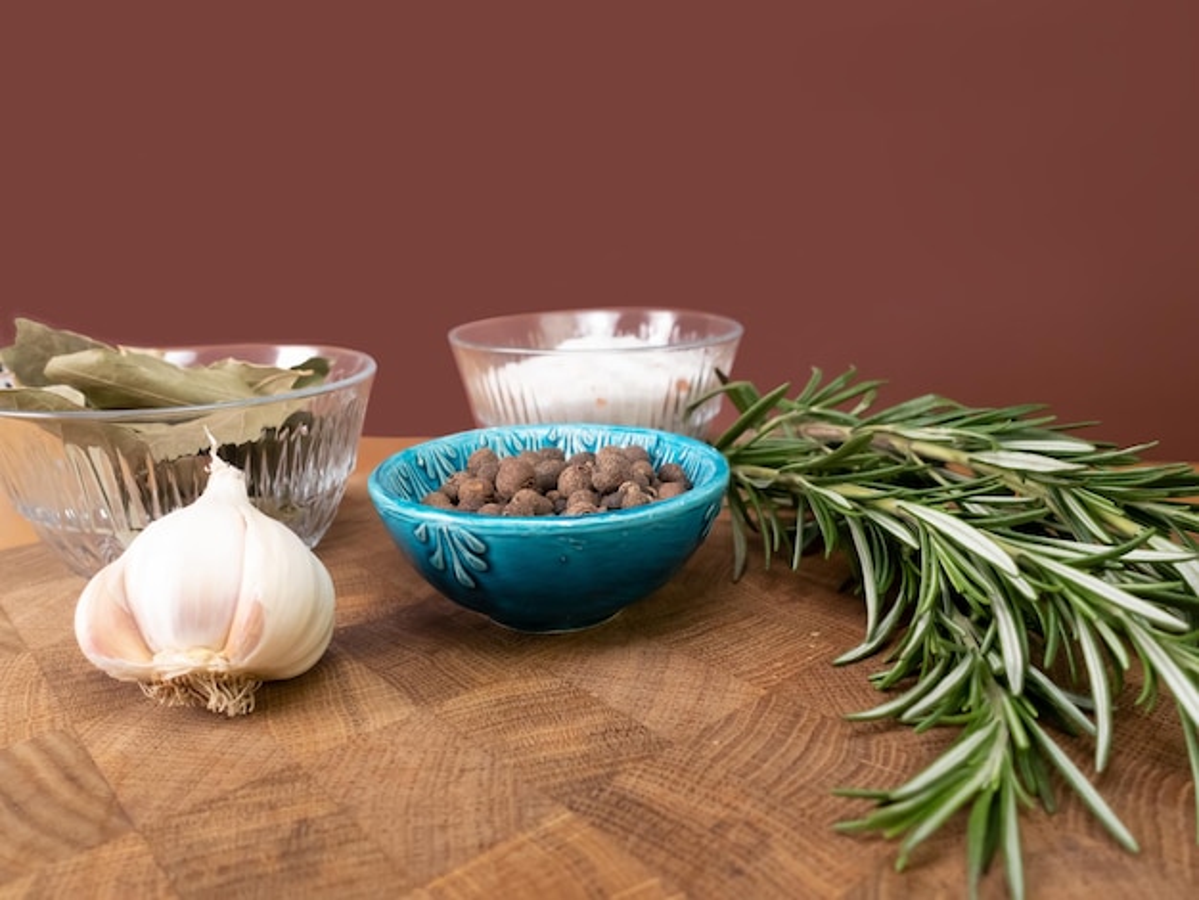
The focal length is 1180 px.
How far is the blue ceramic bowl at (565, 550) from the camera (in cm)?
23.8
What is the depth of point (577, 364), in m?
0.340
